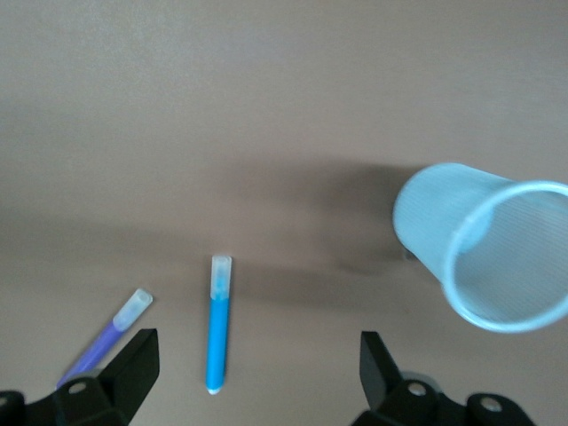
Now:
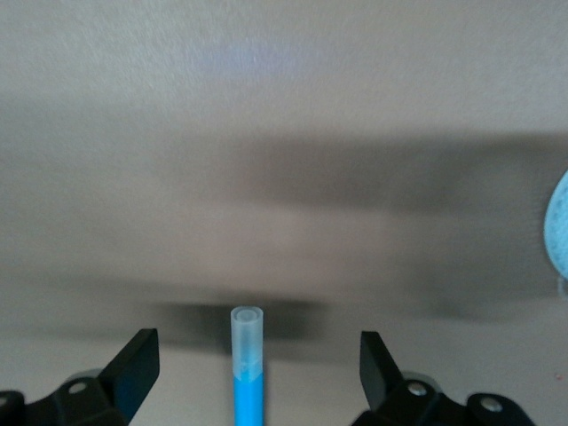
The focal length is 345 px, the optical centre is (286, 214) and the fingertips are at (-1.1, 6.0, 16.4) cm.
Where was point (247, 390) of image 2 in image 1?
[218, 307]
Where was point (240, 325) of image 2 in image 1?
[217, 264]
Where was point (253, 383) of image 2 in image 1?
[222, 303]
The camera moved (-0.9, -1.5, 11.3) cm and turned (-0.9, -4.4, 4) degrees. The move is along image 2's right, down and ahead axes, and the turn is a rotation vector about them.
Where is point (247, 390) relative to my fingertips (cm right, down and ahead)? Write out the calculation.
Same point in image 1: (218, 307)
Lens distortion: small
Without the rotation = (218, 307) rotated by (0.9, 4.4, -4) degrees = (252, 304)
Shift in y = 304 - 390 = -86 px
Pixels from centre = 304 - 214 = 90 px
Depth = (focal length * move down - pixels from centre * move ahead) / shift = (345 * (-1.5) - 90 * 11.3) / (-86) = (-517.5 - 1017) / (-86) = -1534.5 / (-86) = 17.8 cm
Right of the camera = (x - centre x) * depth / focal length = (247 - 286) * 17.8 / 345 = -2.0 cm
Down from the camera = (y - centre y) * depth / focal length = (390 - 214) * 17.8 / 345 = 9.1 cm
From the fingertips = (right, down, depth) - fingertips = (-2.0, 9.1, 17.8) - (-1.1, 6.0, 16.4) = (-0.9, 3.1, 1.4) cm
Between the fingers? no
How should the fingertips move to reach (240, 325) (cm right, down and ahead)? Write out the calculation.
Same point in image 1: (217, 264)
Lens distortion: small
Without the rotation = (217, 264) rotated by (0.9, 4.4, -4) degrees = (248, 262)
Shift in y = 262 - 325 = -63 px
Pixels from centre = 262 - 214 = 48 px
Depth = (focal length * move down - pixels from centre * move ahead) / shift = (345 * (-1.5) - 48 * 11.3) / (-63) = (-517.5 - 542.4) / (-63) = -1059.9 / (-63) = 16.8 cm
Right of the camera = (x - centre x) * depth / focal length = (240 - 286) * 16.8 / 345 = -2.2 cm
Down from the camera = (y - centre y) * depth / focal length = (325 - 214) * 16.8 / 345 = 5.4 cm
From the fingertips = (right, down, depth) - fingertips = (-2.2, 5.4, 16.8) - (-1.1, 6.0, 16.4) = (-1.1, -0.6, 0.4) cm
Between the fingers? yes
